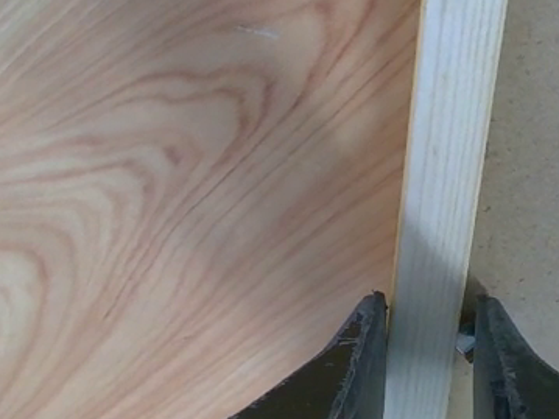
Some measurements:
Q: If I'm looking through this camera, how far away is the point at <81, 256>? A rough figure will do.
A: 0.17 meters
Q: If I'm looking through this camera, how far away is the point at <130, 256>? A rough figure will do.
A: 0.17 meters
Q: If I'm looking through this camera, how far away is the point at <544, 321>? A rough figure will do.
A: 0.15 meters
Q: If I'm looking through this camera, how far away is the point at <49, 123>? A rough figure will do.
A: 0.16 meters
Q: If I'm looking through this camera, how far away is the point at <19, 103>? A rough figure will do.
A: 0.16 meters
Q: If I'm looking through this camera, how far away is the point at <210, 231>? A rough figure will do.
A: 0.16 meters
